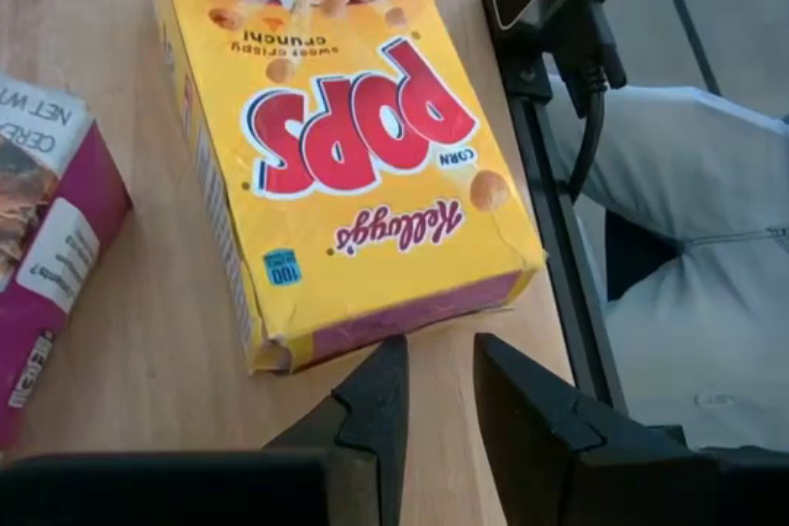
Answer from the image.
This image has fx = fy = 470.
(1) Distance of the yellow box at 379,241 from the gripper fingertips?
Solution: 1.1 in
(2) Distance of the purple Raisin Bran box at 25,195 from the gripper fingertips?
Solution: 3.4 in
